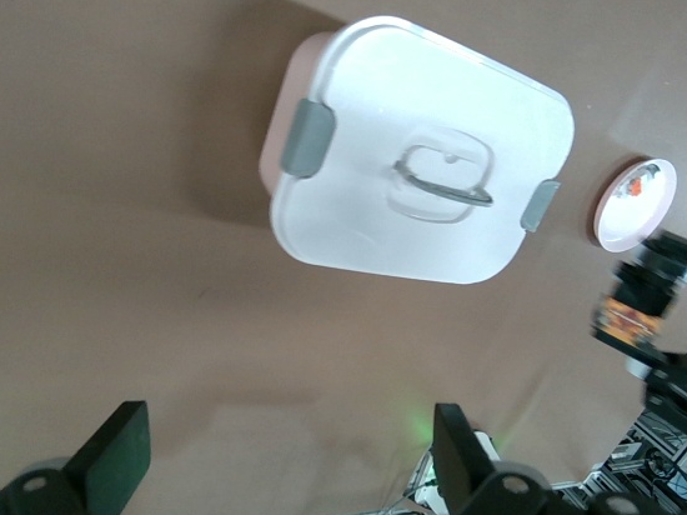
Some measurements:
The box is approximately 332 mm in width.
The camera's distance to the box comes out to 523 mm.
